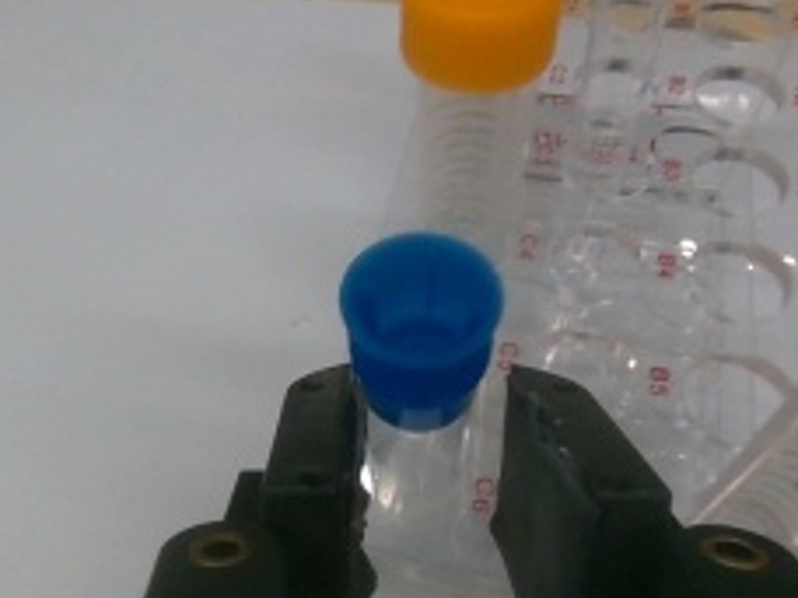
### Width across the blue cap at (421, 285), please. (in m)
~0.014 meters

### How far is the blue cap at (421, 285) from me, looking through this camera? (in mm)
~73 millimeters

